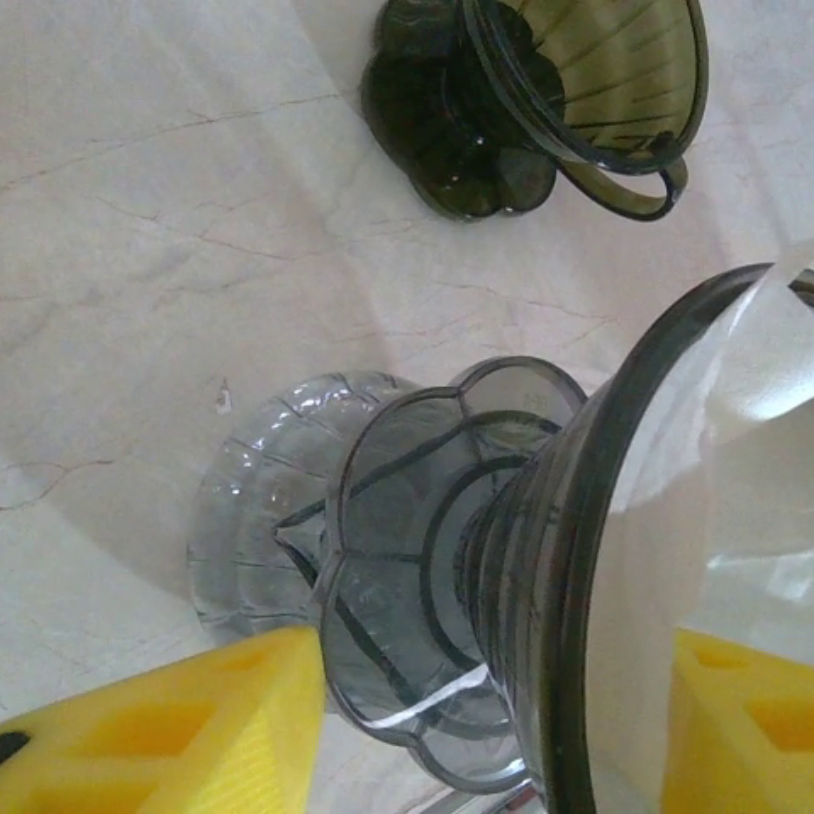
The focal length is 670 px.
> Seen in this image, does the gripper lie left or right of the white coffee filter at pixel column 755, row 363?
left
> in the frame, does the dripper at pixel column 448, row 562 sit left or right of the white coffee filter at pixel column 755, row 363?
left
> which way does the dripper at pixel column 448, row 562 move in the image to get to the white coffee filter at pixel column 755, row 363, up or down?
up
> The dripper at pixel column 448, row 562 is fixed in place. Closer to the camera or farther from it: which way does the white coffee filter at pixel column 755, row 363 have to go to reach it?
farther
